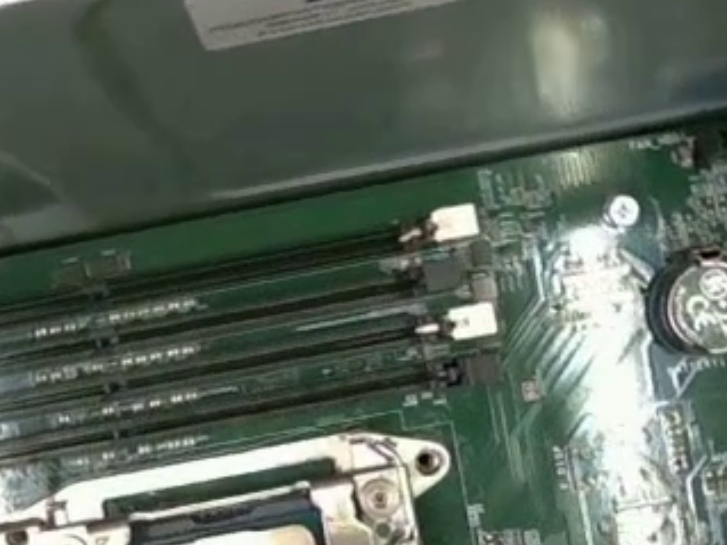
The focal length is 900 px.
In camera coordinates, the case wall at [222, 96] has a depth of 125 millimeters.
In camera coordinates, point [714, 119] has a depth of 209 millimeters.
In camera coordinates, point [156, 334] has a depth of 198 millimeters.
